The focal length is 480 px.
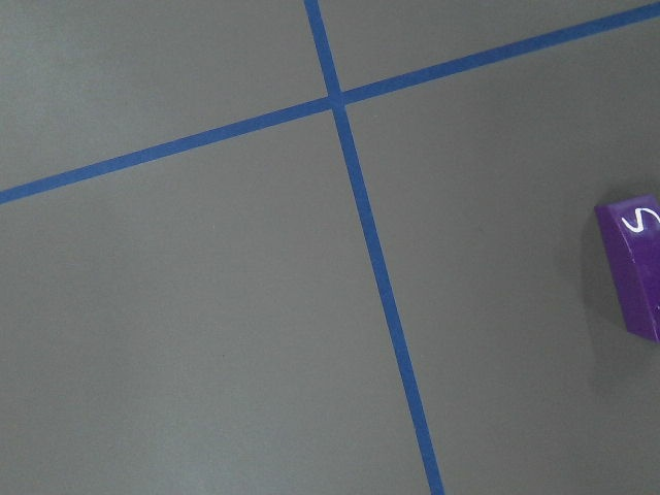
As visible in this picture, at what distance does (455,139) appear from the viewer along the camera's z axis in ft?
1.169

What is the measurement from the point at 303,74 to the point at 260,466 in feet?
1.010

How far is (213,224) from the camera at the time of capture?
1.232ft

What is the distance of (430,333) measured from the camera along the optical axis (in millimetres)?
364

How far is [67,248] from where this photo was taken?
1.270 ft

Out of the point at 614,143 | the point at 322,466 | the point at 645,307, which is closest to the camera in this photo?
the point at 645,307

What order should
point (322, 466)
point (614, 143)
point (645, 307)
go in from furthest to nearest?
1. point (322, 466)
2. point (614, 143)
3. point (645, 307)

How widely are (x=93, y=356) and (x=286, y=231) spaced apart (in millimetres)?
189

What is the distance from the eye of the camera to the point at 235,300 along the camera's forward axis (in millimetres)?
376

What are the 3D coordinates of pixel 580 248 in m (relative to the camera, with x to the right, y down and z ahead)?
(0.184, -0.001, 0.353)

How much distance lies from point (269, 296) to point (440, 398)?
0.501ft

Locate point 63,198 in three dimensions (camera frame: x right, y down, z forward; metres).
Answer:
(-0.215, -0.041, 0.385)

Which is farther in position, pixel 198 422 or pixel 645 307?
pixel 198 422

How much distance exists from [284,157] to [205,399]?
7.94 inches

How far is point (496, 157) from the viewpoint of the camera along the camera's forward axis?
0.354 metres

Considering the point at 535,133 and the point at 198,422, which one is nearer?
the point at 535,133

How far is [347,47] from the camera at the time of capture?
36.1 centimetres

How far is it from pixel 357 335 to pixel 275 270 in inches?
3.17

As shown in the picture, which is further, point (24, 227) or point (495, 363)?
point (24, 227)

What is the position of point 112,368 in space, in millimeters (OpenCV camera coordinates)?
(-176, 97, 388)

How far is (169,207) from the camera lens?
0.378 meters

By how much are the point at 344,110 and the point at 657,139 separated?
0.228m

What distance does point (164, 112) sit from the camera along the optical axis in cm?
37.5
